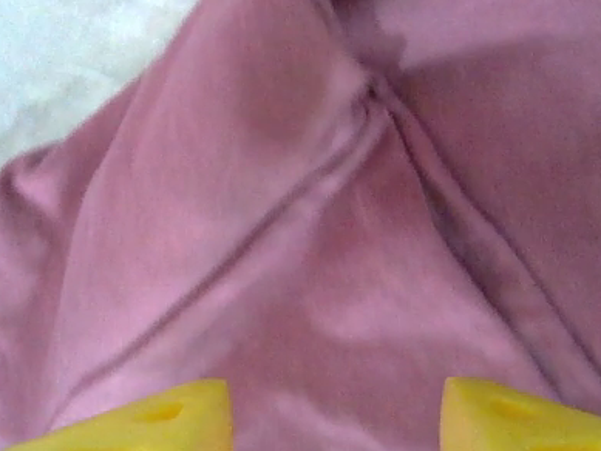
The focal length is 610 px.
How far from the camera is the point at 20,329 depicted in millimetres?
173

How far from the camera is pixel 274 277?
14.0cm

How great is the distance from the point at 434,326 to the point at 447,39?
63mm

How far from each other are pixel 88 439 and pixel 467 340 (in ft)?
0.279

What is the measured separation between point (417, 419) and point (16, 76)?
13.5 cm

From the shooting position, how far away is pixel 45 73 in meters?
0.156

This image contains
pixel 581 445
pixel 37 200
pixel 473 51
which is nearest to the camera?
pixel 581 445

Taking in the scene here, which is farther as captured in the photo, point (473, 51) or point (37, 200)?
point (37, 200)

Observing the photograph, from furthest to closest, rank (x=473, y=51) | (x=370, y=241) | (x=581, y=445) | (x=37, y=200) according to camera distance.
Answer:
(x=37, y=200) → (x=370, y=241) → (x=473, y=51) → (x=581, y=445)

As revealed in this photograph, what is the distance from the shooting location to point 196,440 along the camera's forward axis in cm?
7.7

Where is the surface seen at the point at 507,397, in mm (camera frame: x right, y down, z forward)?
(28, 23, 83)

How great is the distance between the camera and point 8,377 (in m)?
0.180

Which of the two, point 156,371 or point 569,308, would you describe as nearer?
point 569,308

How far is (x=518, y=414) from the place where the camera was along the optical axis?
7.8 centimetres

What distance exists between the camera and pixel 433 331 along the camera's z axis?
0.448 feet

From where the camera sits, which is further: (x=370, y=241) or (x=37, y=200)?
(x=37, y=200)

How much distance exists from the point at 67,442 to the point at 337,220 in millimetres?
72

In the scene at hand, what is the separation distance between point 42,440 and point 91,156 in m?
0.085

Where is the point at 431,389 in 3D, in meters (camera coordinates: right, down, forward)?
(0.031, 0.038, 0.142)

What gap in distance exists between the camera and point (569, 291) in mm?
120

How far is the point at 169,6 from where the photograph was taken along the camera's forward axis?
0.134 meters

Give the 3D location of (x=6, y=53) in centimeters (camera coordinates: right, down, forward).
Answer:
(-7.7, -4.5, 15.9)

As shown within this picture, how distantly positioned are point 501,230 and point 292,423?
78 millimetres
